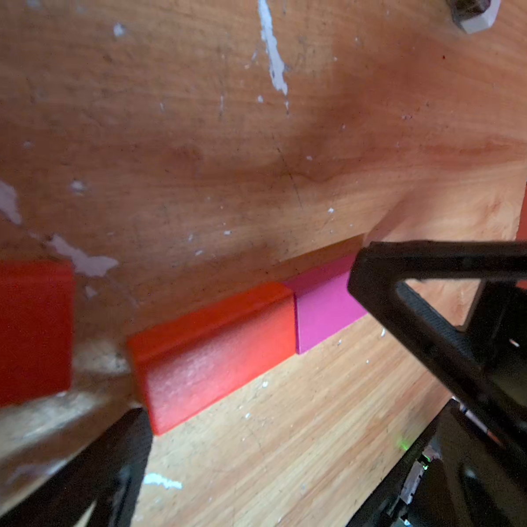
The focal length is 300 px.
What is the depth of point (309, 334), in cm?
12.7
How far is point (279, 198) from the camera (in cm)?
12.1
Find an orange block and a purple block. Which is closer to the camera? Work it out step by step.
Orange block: at (205, 354), depth ≈ 9.7 cm
Purple block: at (330, 310), depth ≈ 13.4 cm
Comparison: 9.7 < 13.4
Closer: orange block
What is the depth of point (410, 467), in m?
0.29
